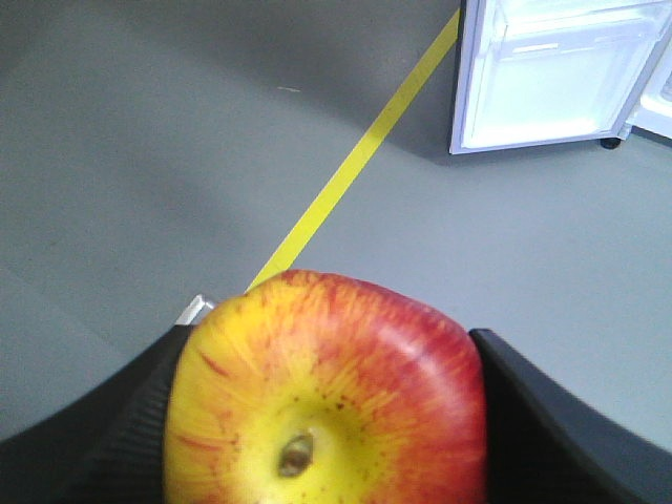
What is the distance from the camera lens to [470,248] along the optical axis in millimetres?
1189

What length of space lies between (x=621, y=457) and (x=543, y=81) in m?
1.096

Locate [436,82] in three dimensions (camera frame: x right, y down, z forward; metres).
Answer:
(0.274, -0.417, 1.442)

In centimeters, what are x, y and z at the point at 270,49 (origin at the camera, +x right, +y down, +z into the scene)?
(-20.5, -56.1, 159.5)

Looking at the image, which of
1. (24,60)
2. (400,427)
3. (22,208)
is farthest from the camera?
(24,60)

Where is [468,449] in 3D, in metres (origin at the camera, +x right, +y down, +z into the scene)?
(0.025, 0.041, 0.098)

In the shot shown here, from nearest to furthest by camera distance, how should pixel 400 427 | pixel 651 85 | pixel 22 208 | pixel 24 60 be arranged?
pixel 400 427 → pixel 651 85 → pixel 22 208 → pixel 24 60

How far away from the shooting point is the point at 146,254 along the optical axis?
50.95 inches

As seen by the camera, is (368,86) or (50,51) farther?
(50,51)

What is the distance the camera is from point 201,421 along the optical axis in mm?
95

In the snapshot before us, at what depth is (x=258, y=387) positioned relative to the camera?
97 mm

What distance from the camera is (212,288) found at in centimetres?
122.2

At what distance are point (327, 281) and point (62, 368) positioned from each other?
1.270m

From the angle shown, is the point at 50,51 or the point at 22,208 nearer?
the point at 22,208

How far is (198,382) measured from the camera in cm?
9.8

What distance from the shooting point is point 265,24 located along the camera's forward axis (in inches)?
65.13

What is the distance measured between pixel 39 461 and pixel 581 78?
1164mm

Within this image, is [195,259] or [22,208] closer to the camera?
[195,259]

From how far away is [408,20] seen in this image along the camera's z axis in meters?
1.574

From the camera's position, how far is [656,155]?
124.0cm

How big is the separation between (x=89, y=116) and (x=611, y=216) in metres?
1.443

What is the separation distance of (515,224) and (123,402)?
120.4cm

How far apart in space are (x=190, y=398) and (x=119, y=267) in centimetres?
129.7
